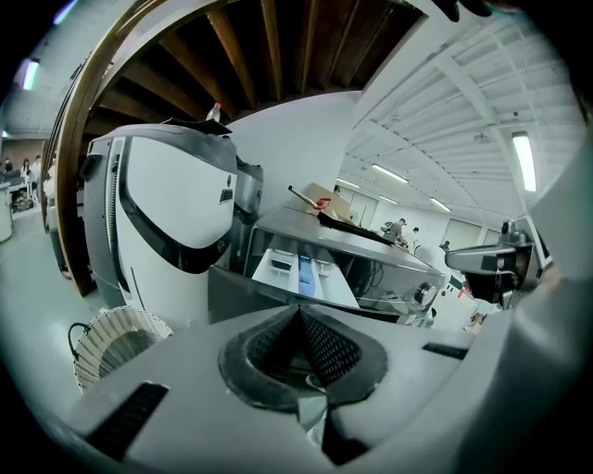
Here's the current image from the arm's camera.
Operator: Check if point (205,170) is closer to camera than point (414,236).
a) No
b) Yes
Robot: b) Yes
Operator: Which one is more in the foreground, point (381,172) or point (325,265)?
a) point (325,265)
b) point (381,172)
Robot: a) point (325,265)
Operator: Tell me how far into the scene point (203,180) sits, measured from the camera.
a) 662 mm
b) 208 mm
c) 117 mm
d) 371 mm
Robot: d) 371 mm
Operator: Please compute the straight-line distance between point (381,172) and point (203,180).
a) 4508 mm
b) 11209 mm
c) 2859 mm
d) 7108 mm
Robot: a) 4508 mm
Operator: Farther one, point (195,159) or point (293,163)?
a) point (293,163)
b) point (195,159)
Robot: a) point (293,163)
